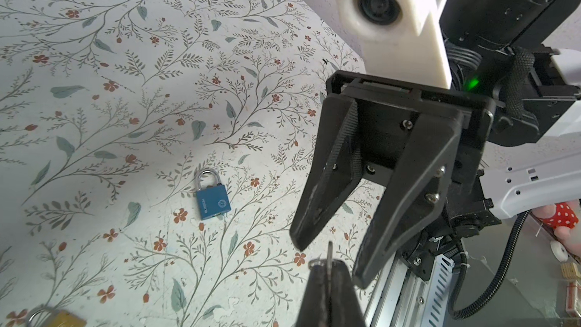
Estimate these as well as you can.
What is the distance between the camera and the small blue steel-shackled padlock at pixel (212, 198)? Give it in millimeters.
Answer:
347
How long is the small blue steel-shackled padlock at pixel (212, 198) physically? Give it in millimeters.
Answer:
68
